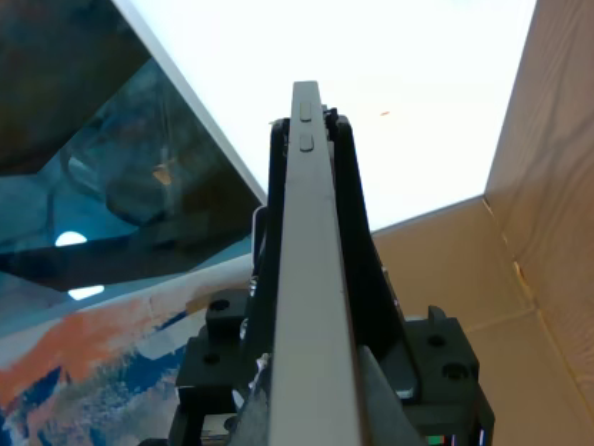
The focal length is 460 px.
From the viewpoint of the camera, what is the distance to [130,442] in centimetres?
82.3

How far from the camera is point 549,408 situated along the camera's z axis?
70.3cm

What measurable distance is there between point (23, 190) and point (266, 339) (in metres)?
0.581

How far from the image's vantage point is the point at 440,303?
2.651ft

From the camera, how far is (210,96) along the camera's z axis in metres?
0.482

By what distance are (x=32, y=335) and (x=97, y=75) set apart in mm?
716

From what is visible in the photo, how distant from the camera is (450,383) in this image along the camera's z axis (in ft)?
0.446

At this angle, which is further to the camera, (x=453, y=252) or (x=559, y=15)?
(x=453, y=252)

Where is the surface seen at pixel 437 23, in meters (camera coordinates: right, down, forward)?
(0.140, -0.199, 0.456)

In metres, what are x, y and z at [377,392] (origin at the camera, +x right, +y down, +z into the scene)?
(0.014, 0.029, 0.079)

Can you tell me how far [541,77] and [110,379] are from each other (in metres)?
0.857

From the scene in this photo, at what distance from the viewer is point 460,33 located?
18.73 inches

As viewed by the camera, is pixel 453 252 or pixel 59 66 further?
pixel 453 252

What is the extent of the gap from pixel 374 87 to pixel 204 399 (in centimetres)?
43.3

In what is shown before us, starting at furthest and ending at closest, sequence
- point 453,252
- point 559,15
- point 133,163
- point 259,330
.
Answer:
point 453,252 > point 133,163 > point 559,15 > point 259,330

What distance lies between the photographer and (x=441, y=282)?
82.1 centimetres

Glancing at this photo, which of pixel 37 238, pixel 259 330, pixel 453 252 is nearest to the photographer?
pixel 259 330

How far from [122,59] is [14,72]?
0.327ft

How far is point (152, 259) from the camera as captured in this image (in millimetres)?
844

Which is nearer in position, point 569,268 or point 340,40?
point 340,40

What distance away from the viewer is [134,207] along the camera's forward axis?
68.9 centimetres

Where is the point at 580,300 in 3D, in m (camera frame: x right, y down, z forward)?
(0.371, 0.102, 0.595)

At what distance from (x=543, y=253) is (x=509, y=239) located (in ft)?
0.456
